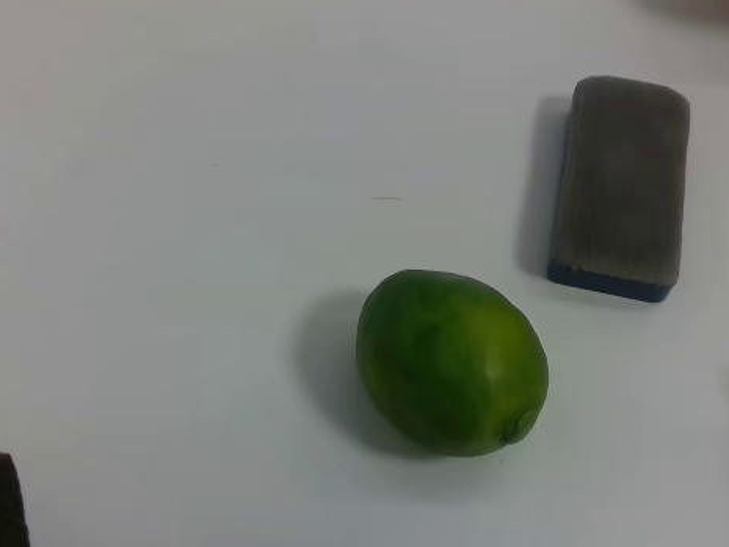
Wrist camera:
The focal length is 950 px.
I want the depth gap: how far behind the lemon at <455, 362> is the surface at <340, 359>?
4.5cm
Find the distance between the lemon at <455, 362> and the surface at <160, 513>.
9.2cm
Any idea how far the surface at <681, 518> is from the surface at <367, 433>?
9.0cm
